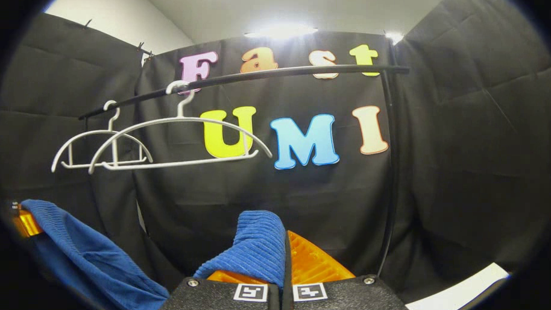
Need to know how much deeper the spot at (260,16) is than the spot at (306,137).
Around 84.7 cm, I think.
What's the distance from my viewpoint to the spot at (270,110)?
About 100.0 cm from the camera.
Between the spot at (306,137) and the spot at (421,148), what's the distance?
I get 63.3 cm.
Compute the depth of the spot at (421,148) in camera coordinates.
Close to 80.0 cm.
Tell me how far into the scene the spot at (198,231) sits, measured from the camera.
Approximately 95.7 cm.
